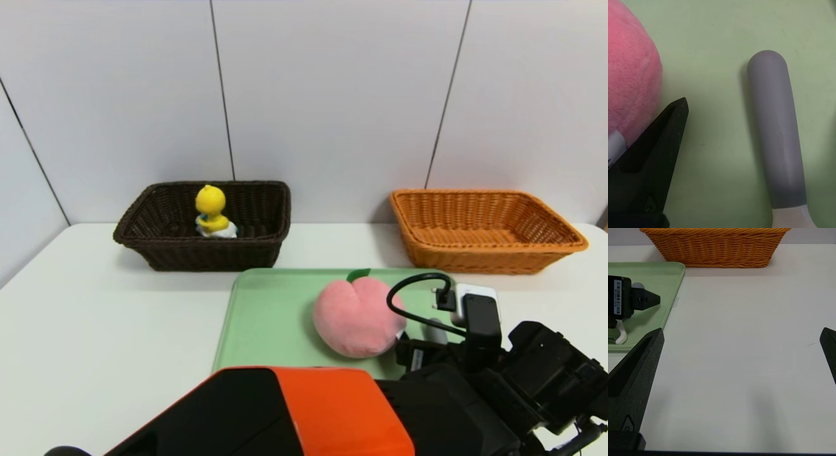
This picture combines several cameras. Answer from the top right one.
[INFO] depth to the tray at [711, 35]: 160 mm
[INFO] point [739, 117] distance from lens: 137 mm
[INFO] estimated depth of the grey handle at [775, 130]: 114 mm
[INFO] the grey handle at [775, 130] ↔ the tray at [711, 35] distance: 85 mm
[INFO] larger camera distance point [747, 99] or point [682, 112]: point [747, 99]
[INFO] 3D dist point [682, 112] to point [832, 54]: 105 mm
